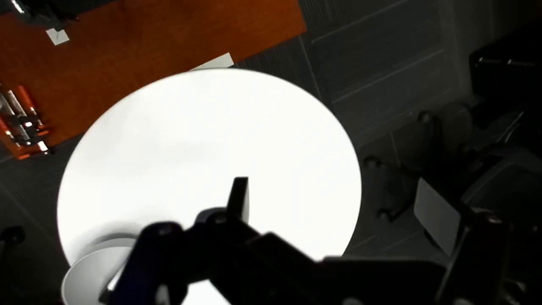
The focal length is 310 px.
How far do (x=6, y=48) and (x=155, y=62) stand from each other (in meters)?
0.526

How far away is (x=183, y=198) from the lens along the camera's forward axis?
0.598 m

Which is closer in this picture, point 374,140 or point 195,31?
point 195,31

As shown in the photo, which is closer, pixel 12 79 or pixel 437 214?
pixel 437 214

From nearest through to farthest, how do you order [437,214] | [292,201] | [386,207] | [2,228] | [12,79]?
[437,214] → [292,201] → [12,79] → [2,228] → [386,207]

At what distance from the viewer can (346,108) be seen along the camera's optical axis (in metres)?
1.756

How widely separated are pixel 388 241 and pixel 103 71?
2.002 metres

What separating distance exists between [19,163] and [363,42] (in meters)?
1.716

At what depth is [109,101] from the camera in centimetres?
134.4

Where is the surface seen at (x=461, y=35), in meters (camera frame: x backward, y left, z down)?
(-1.821, -1.099, -0.694)

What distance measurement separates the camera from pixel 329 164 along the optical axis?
26.49 inches

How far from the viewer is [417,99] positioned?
6.147 ft

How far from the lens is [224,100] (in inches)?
22.16

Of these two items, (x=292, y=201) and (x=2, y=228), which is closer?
(x=292, y=201)

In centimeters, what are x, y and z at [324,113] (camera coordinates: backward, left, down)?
(-63.6, -10.4, -8.2)

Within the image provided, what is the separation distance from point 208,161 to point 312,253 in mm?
344

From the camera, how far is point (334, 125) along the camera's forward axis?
65.2 cm

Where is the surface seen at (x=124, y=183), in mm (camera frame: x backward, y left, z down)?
(-555, 266, 53)

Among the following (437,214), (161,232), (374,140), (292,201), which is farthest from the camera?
(374,140)

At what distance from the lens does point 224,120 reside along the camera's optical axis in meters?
0.573

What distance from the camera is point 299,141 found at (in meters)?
0.632

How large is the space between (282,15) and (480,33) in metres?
1.263

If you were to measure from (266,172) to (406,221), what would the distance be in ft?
6.100
